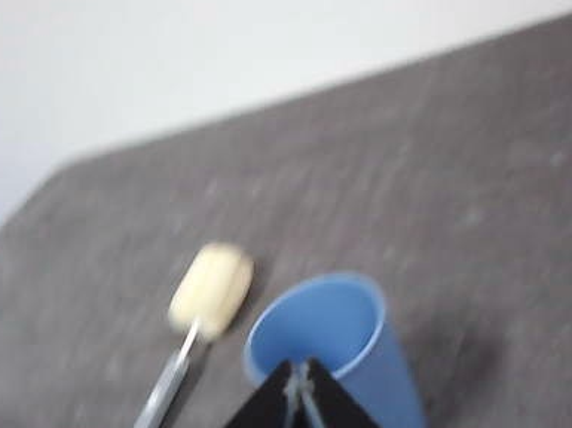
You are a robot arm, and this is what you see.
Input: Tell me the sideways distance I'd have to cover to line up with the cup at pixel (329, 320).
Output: Right by 1.8 centimetres
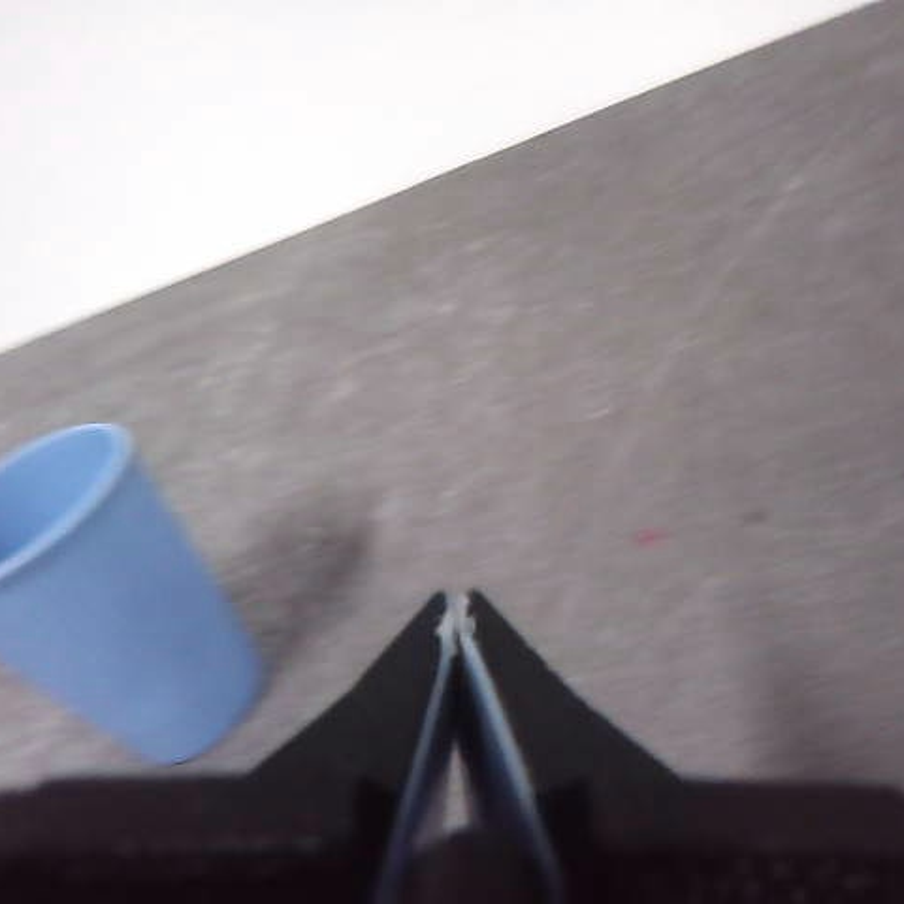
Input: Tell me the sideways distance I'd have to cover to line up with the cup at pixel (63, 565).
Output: Left by 11.5 centimetres
